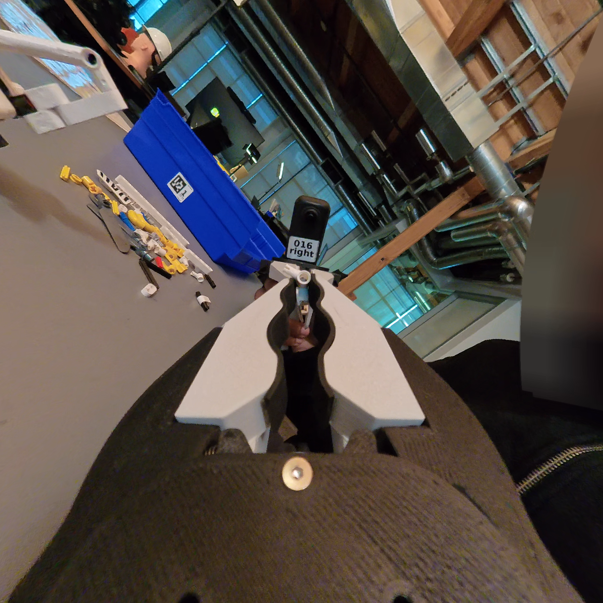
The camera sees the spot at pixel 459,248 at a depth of 3.57 metres.
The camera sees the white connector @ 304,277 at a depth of 0.13 metres.
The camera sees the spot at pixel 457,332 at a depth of 3.15 metres.
